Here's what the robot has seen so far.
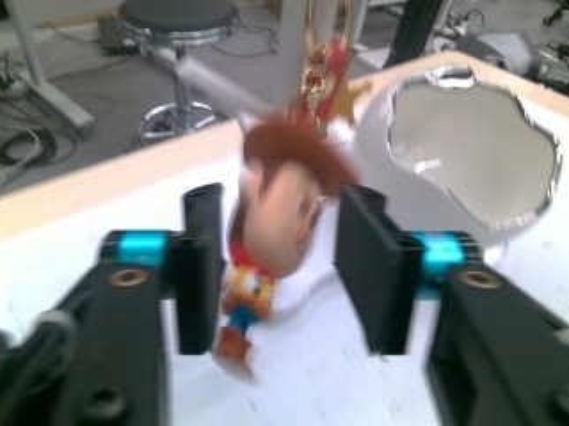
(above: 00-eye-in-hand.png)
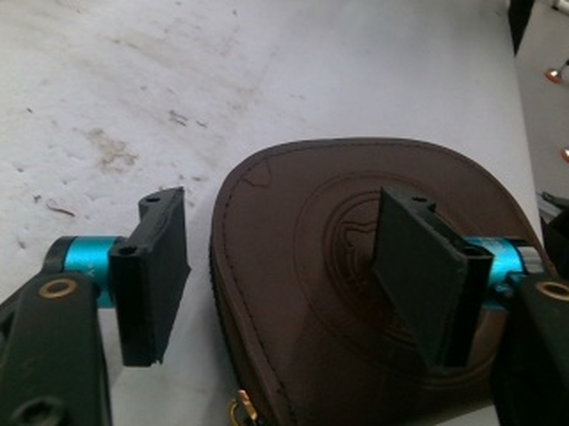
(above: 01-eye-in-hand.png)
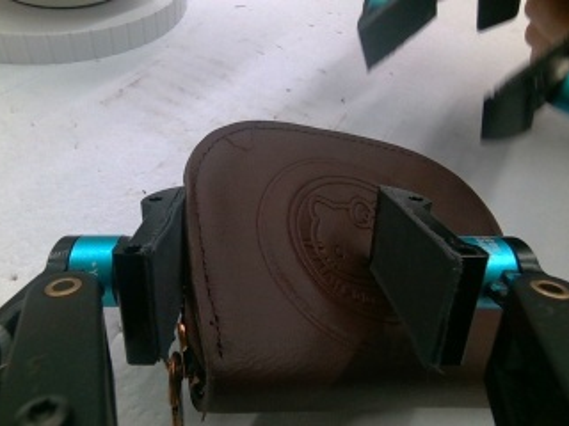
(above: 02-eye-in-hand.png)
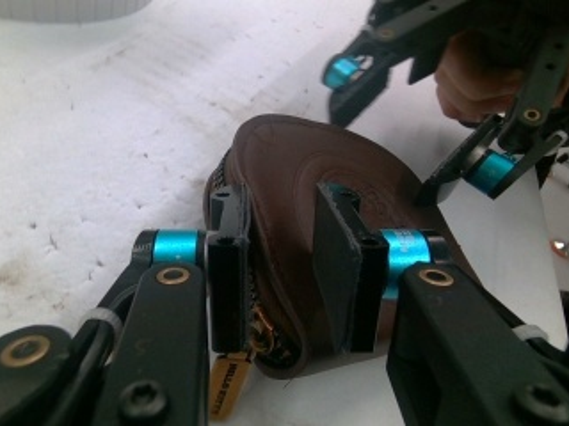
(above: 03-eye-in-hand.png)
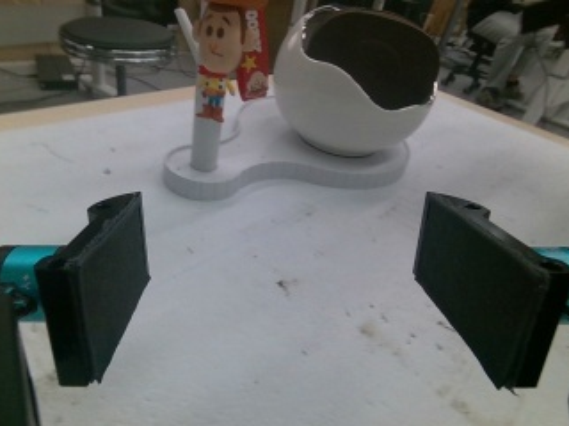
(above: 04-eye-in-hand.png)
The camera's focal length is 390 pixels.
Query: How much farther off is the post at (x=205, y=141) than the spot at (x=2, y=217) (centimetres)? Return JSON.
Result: {"result_cm": 5.3}
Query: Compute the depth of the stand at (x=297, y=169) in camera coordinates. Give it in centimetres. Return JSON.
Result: {"result_cm": 31.8}
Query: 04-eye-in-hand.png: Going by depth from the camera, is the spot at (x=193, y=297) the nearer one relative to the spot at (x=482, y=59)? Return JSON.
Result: {"result": true}
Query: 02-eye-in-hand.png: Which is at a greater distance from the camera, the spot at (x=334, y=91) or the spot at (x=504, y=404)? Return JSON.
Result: {"result": "spot at (x=334, y=91)"}
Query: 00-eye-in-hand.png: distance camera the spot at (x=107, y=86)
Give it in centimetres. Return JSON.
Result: {"result_cm": 164.2}
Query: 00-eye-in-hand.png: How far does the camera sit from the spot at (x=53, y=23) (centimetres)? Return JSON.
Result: {"result_cm": 197.3}
